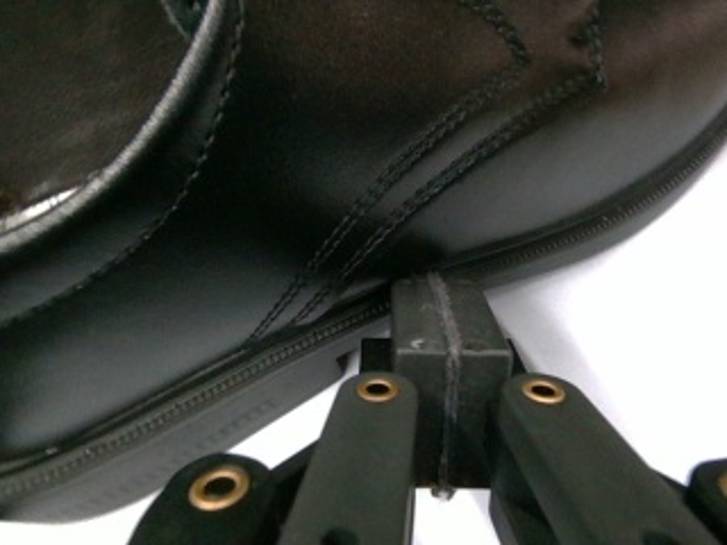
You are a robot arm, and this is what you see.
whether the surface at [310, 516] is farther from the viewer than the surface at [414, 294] no
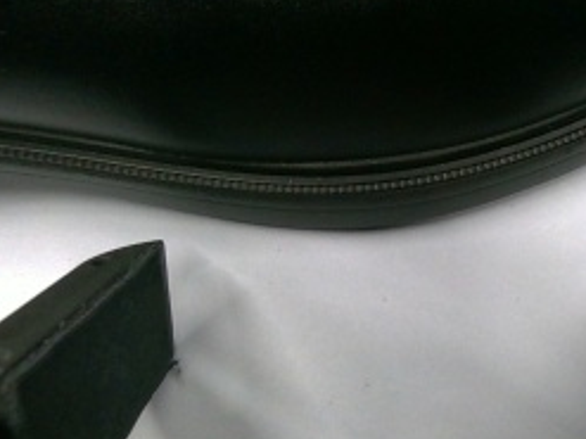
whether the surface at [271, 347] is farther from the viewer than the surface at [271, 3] yes
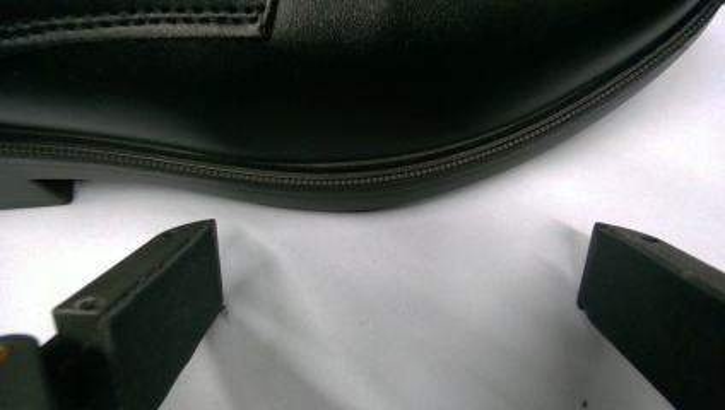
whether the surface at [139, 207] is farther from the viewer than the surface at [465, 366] yes
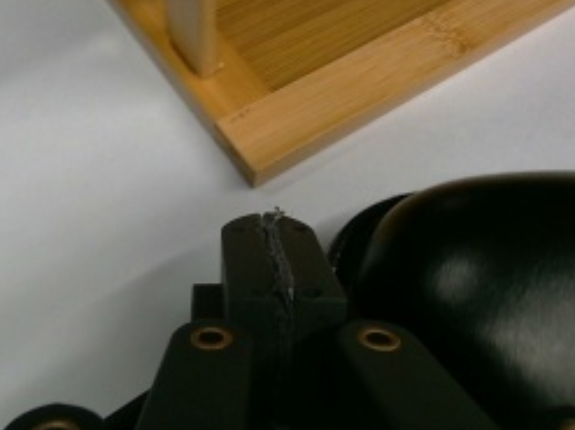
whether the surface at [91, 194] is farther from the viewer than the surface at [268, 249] yes
